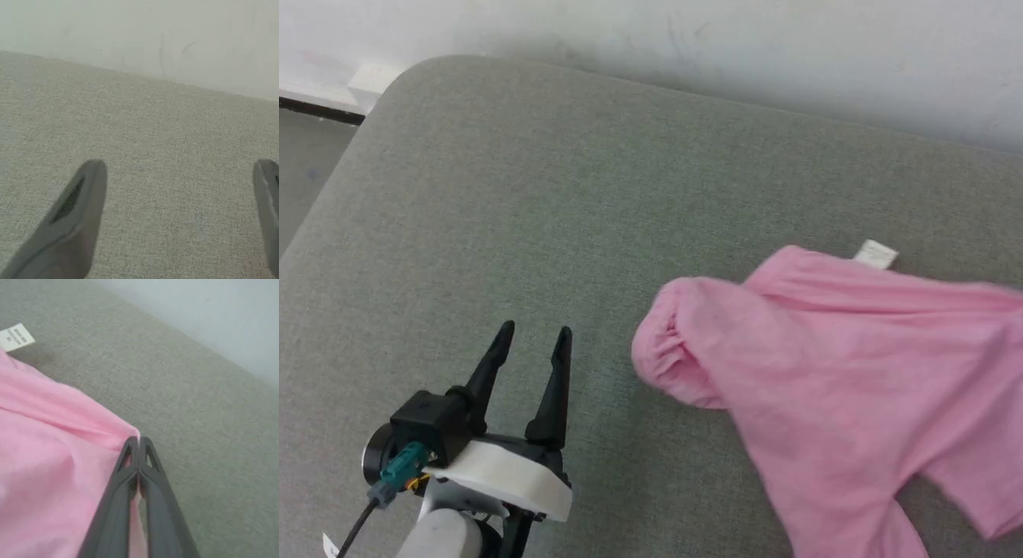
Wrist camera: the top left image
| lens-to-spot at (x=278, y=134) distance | 34.4 centimetres |
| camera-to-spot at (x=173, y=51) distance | 56.3 centimetres |
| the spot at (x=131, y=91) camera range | 39.9 centimetres |
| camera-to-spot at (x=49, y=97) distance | 36.6 centimetres |
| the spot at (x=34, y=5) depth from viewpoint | 56.5 centimetres |
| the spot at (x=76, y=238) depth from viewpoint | 8.3 centimetres |
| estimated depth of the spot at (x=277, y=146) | 32.5 centimetres |
